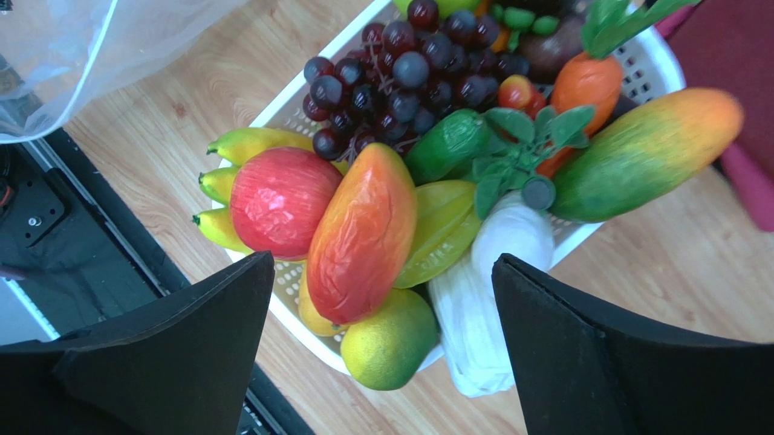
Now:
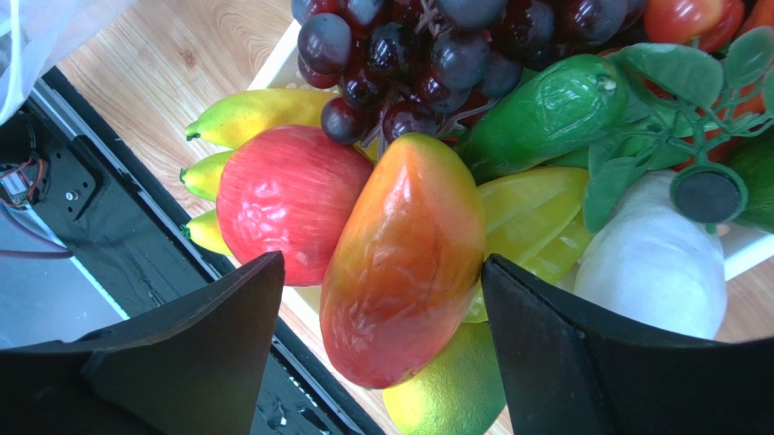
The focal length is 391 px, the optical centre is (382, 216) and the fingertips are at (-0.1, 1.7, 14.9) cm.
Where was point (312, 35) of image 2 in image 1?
[319, 86]
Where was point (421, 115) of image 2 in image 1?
[379, 138]
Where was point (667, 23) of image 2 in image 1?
[507, 100]
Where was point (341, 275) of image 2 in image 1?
[326, 234]
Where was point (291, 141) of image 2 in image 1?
[290, 154]
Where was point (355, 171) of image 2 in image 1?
[333, 174]
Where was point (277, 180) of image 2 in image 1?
[284, 173]
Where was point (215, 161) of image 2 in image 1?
[223, 170]
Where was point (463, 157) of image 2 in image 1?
[405, 163]
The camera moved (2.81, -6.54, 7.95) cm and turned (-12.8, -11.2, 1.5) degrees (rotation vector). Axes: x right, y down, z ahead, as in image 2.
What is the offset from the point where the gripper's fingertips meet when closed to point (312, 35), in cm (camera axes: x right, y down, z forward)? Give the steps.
In image 1: (319, 86)
Lens distortion: small
Corrected for the turn = (319, 86) rotated by (12.8, 11.2, -1.5) degrees = (389, -17)
Shift in x = 389 - 312 = 77 px
Pixels from centre = 389 - 382 = 7 px
Depth = (focal length * move right - pixels from centre * move ahead) / shift = (391 * 2.81 - 7 * 7.95) / 77 = (1098.71 - 55.65) / 77 = 1043.06 / 77 = 13.5 cm
Right of the camera = (x - centre x) * depth / focal length = (312 - 382) * 13.5 / 391 = -2.4 cm
Down from the camera = (y - centre y) * depth / focal length = (35 - 216) * 13.5 / 391 = -6.2 cm
From the fingertips = (right, down, depth) - fingertips = (-2.4, -6.2, 13.5) - (-0.1, 1.7, 14.9) = (-2.3, -7.9, -1.4) cm
Between the fingers? no
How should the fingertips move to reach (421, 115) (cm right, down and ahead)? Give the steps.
In image 1: (379, 138)
Lens distortion: small
Corrected for the turn = (379, 138) rotated by (12.8, 11.2, -1.5) degrees = (456, 38)
Shift in y = 38 - 115 = -77 px
Pixels from centre = 38 - 216 = -178 px
Depth = (focal length * move down - pixels from centre * move ahead) / shift = (391 * (-6.54) - (-178) * 7.95) / (-77) = (-2557.14 - (-1415.1)) / (-77) = -1142.04 / (-77) = 14.8 cm
Right of the camera = (x - centre x) * depth / focal length = (421 - 382) * 14.8 / 391 = 1.5 cm
Down from the camera = (y - centre y) * depth / focal length = (115 - 216) * 14.8 / 391 = -3.8 cm
From the fingertips = (right, down, depth) - fingertips = (1.5, -3.8, 14.8) - (-0.1, 1.7, 14.9) = (1.6, -5.5, -0.1) cm
Between the fingers? no
